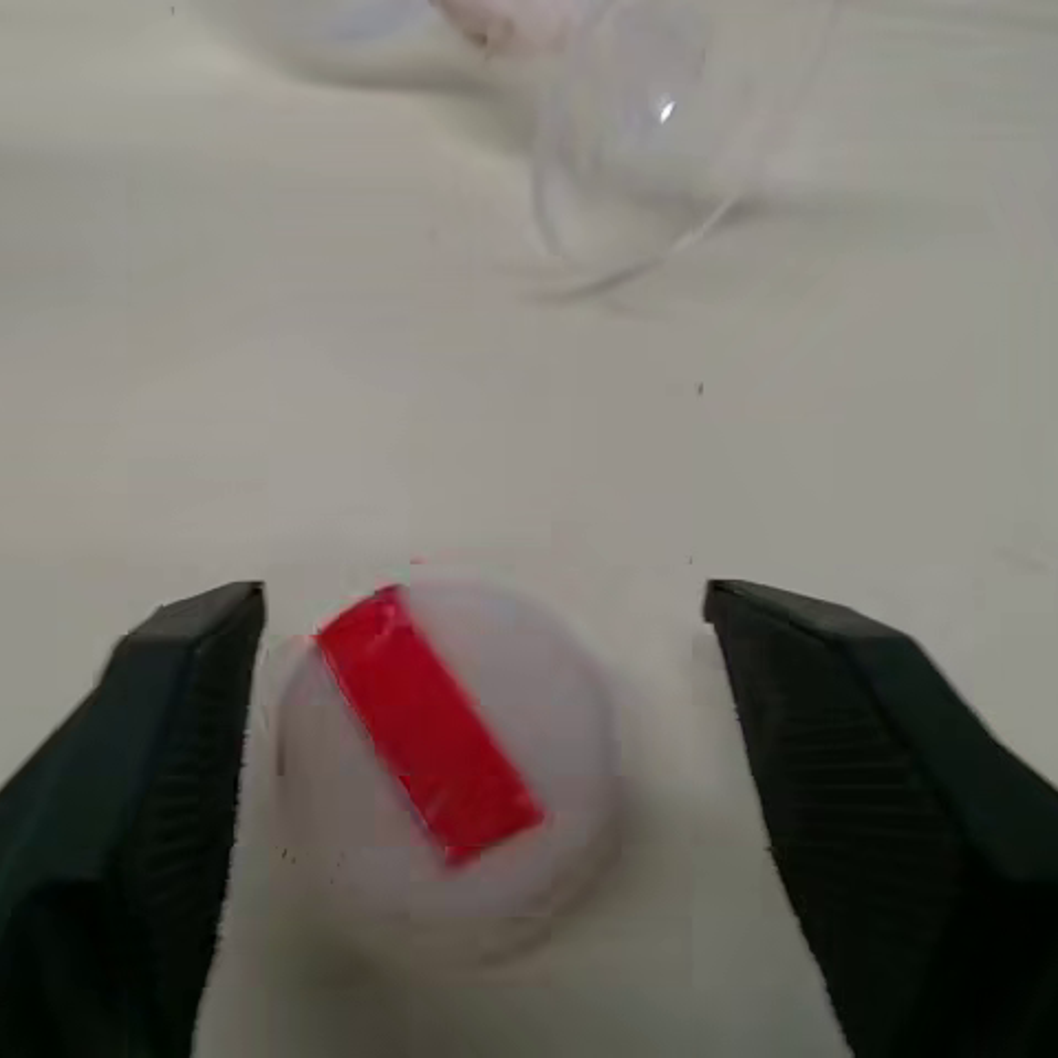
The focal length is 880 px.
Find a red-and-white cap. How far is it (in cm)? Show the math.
Location: (444, 761)
Edges: (278, 771), (616, 771)
Span in pixels = 616 - 278 = 338 px
Actual span ≈ 3.6 cm
Distance from the camera = focal length × actual span / span in pixels = 880 × 3.6 / 338 = 9.4 cm
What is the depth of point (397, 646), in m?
0.093
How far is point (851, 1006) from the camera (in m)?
0.071
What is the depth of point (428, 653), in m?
0.093
